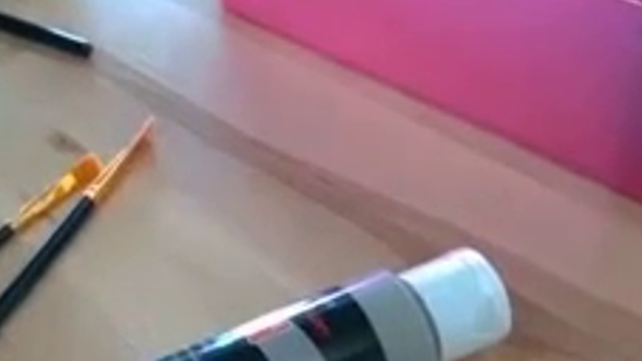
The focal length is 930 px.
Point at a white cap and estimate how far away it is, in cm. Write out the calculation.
Position in the image: (458, 282)
Edge pixels: (442, 258), (484, 348)
Size in pixels = √((484 - 442)² + (348 - 258)²) = 99 px
Actual size ≈ 2.6 cm
Depth = focal length · actual size / size in pixels = 930 · 2.6 / 99 = 24.4 cm
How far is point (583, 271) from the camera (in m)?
0.27
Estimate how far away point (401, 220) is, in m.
0.29
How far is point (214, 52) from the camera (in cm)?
37.7
